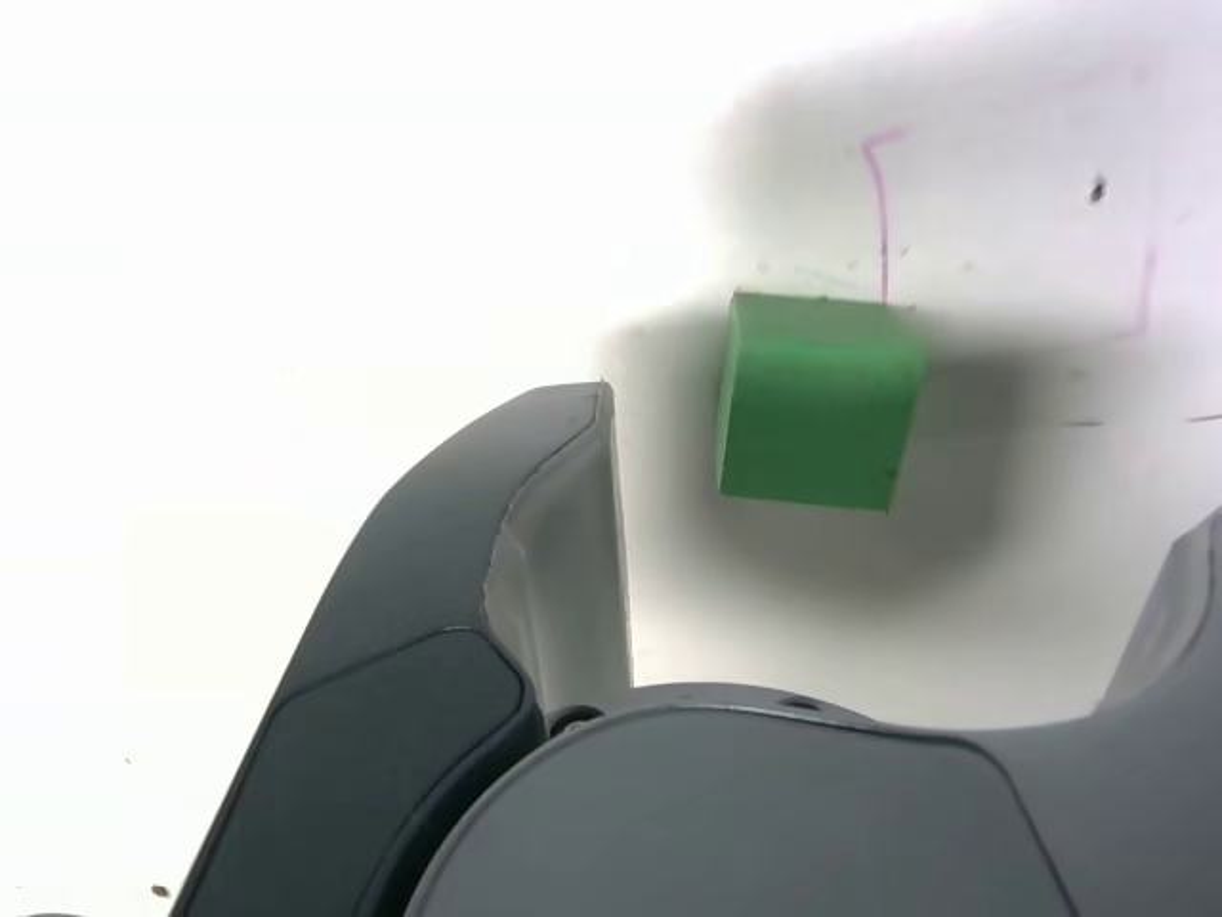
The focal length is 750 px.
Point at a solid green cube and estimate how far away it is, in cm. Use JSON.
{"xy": [821, 407], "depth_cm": 17.0}
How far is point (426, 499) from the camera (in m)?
0.092
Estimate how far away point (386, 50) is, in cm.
18.1
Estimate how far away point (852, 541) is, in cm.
22.4
